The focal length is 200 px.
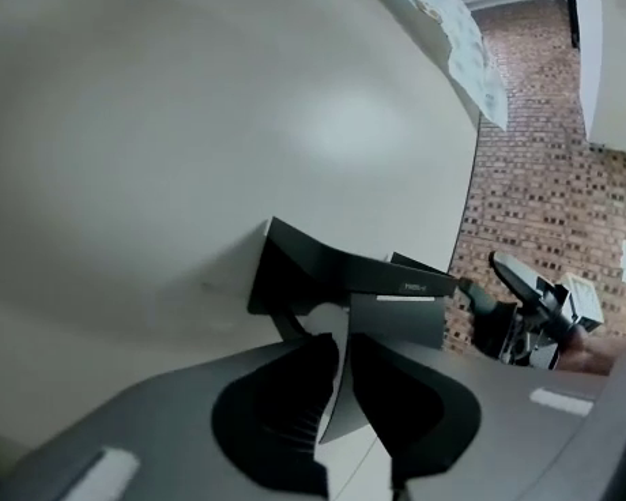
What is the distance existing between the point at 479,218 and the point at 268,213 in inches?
91.10

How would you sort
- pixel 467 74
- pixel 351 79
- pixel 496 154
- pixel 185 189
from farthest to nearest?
pixel 496 154, pixel 467 74, pixel 351 79, pixel 185 189

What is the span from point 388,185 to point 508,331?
0.25 meters

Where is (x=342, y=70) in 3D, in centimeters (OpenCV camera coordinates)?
(2.6, -20.0, 17.8)

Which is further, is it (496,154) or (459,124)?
(496,154)

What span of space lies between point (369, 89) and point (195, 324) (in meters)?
0.32

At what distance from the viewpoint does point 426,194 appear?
0.30 metres

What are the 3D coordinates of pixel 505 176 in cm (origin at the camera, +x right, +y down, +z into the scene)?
(196.7, -75.6, 148.5)

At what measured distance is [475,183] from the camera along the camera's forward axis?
1772 millimetres

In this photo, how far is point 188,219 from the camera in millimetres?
158

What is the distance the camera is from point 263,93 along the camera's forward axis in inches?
6.07

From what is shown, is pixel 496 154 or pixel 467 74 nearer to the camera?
pixel 467 74

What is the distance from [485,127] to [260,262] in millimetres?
3004

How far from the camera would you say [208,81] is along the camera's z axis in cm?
13.1

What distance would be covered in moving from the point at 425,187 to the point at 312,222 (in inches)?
8.35

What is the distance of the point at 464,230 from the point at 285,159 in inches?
90.53

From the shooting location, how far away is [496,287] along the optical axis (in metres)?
1.42

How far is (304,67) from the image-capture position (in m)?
0.16

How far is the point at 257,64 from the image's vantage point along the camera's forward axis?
14.3 centimetres

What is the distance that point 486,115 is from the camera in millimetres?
317

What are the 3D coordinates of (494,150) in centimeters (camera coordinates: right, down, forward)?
(201.1, -112.1, 160.7)

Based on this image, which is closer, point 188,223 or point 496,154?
point 188,223

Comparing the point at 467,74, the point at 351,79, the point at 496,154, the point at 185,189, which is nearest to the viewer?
the point at 185,189
